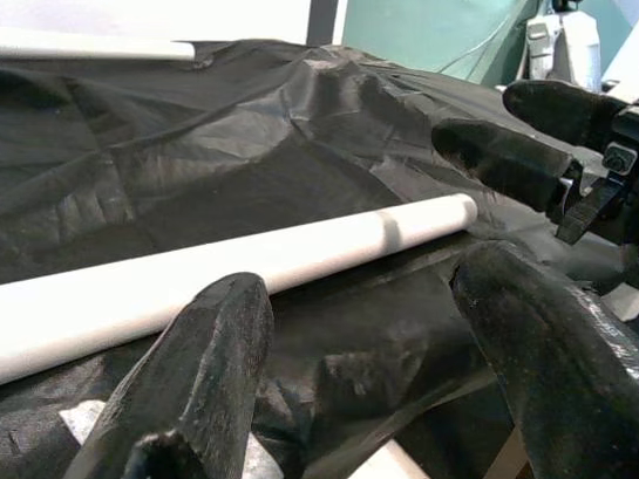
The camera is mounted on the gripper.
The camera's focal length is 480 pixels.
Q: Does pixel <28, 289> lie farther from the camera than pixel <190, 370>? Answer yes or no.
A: Yes.
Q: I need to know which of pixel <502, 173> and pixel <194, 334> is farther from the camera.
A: pixel <502, 173>
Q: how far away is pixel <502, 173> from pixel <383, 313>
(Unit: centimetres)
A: 8.4
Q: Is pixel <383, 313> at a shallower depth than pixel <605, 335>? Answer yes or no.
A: No.
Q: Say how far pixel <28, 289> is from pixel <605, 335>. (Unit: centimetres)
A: 17.2
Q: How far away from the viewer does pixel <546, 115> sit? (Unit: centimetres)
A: 24.3
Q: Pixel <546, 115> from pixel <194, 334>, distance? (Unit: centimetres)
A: 23.2
